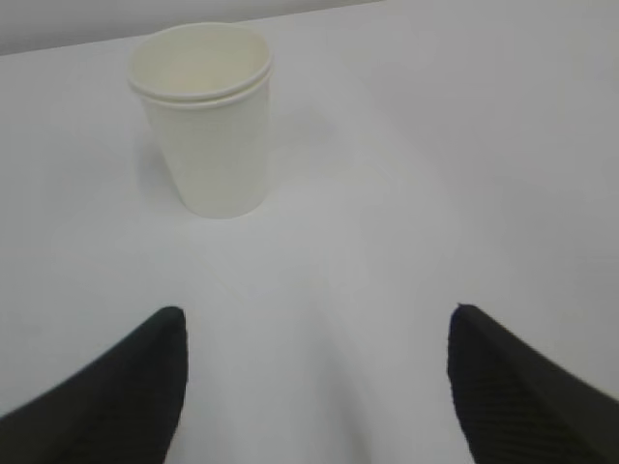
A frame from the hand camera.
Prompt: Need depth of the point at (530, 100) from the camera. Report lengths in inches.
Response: 14.3 inches from the camera.

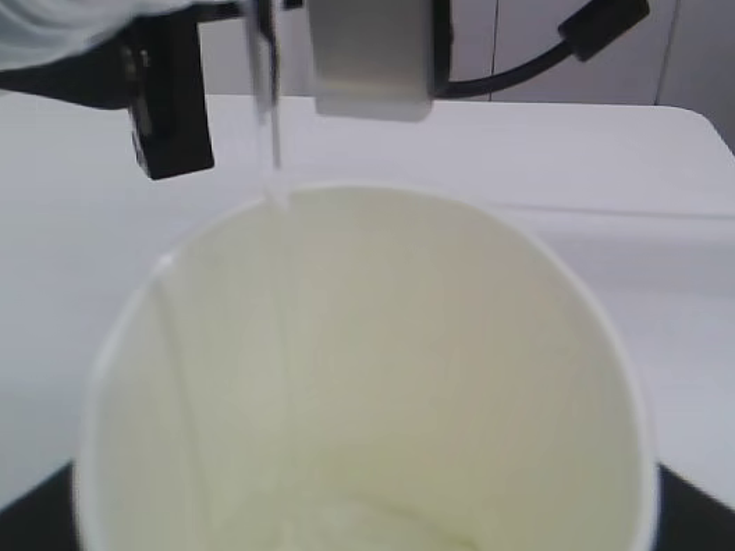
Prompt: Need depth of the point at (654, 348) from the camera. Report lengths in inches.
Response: 12.2 inches from the camera.

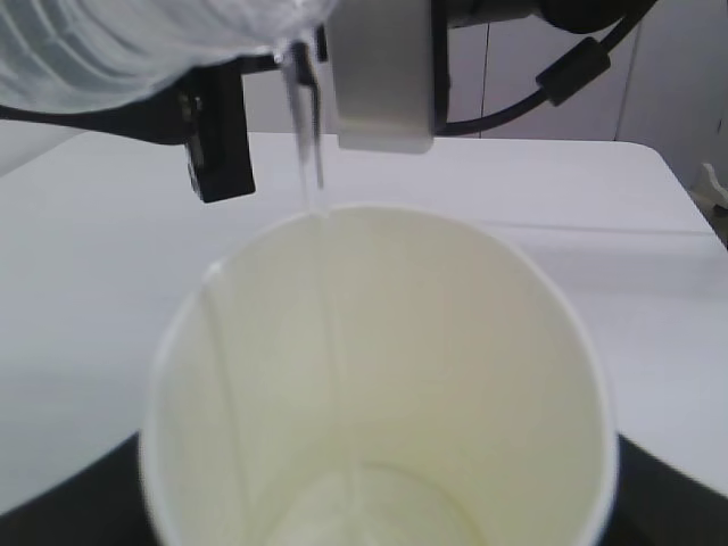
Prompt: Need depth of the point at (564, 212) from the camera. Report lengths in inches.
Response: 17.1 inches from the camera.

